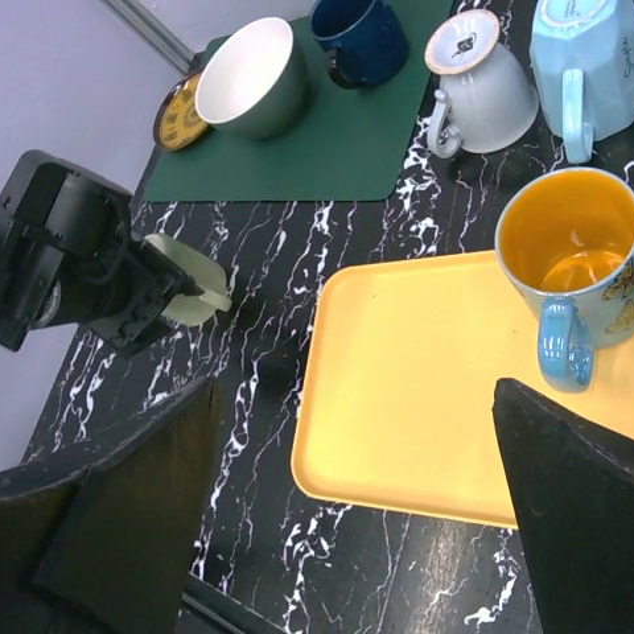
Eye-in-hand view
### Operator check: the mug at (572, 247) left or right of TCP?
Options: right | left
right

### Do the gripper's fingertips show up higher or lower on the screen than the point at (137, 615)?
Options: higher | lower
higher

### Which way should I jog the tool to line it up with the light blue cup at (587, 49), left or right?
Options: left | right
right

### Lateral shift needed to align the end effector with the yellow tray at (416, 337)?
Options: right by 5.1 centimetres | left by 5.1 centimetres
right by 5.1 centimetres

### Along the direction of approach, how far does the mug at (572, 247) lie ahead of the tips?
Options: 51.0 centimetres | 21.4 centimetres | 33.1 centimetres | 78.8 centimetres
21.4 centimetres

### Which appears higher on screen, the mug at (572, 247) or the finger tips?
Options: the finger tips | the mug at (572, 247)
the mug at (572, 247)

